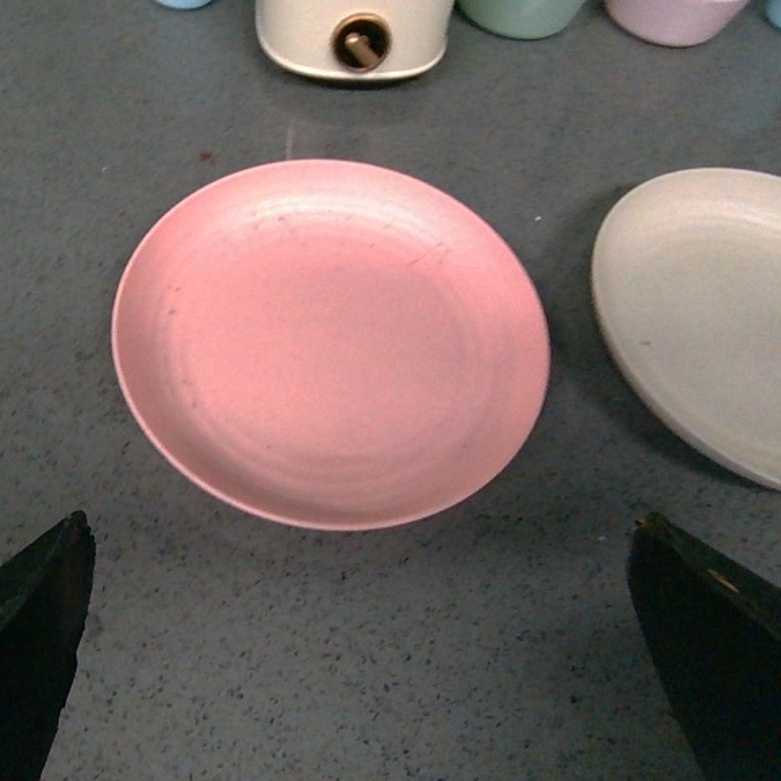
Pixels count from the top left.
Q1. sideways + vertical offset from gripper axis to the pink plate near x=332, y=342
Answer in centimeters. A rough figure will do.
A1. 1 centimeter to the right, then 8 centimeters down.

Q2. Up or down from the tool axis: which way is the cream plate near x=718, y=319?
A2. Down.

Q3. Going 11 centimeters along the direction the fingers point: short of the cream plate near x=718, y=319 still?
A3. Yes.

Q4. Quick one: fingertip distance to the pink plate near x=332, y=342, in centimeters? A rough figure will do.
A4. 26 centimeters.

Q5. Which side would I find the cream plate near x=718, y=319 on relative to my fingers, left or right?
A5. Right.

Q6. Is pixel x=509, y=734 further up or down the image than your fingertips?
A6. In the image, pixel x=509, y=734 appears further down.

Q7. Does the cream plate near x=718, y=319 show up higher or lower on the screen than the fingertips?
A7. The cream plate near x=718, y=319 is higher in the camera image.

